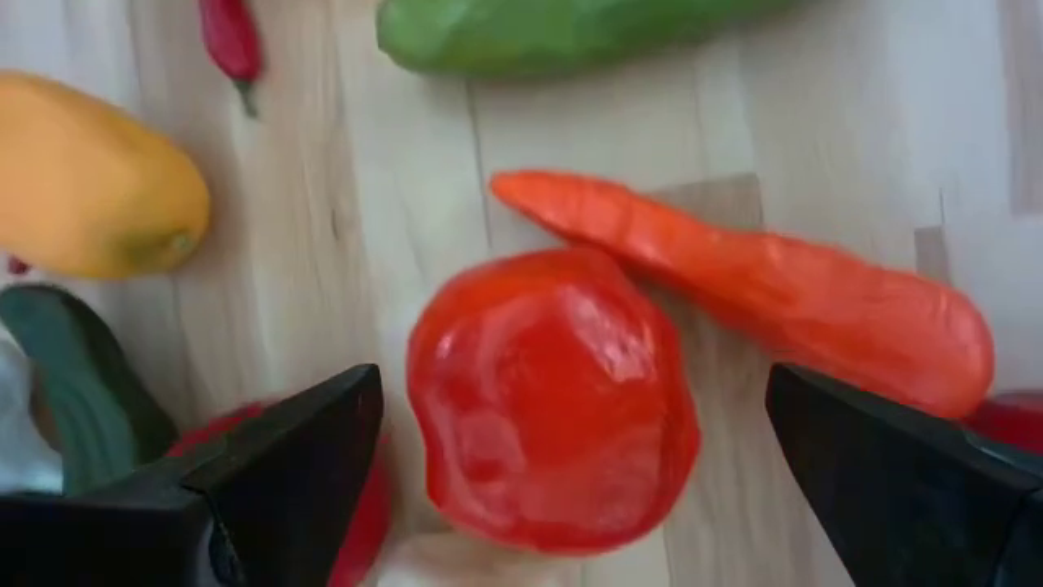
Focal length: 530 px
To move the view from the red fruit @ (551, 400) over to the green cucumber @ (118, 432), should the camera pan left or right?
Left
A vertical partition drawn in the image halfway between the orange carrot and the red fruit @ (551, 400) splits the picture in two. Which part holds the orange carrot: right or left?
Right
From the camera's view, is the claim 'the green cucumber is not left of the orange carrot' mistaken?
Yes
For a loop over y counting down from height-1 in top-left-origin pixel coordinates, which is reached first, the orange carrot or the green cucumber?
The green cucumber
